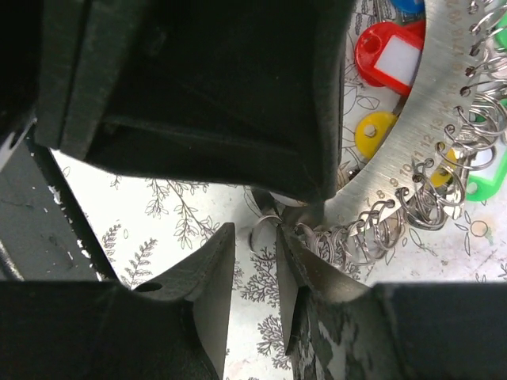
<question>The red tag at (388, 49) sits toward which compass direction, west or east, if this photo was taken with the camera level and looking south?</question>
<answer>West.</answer>
<question>Suppose you trimmed away the right half of the picture. Would most of the red tag at (388, 49) remain?</question>
<answer>No.</answer>
<question>Moving the yellow tag at (374, 127) away from the photo's centre by pushing: which side is the pusher on, left or right?</question>
<answer>Left.</answer>
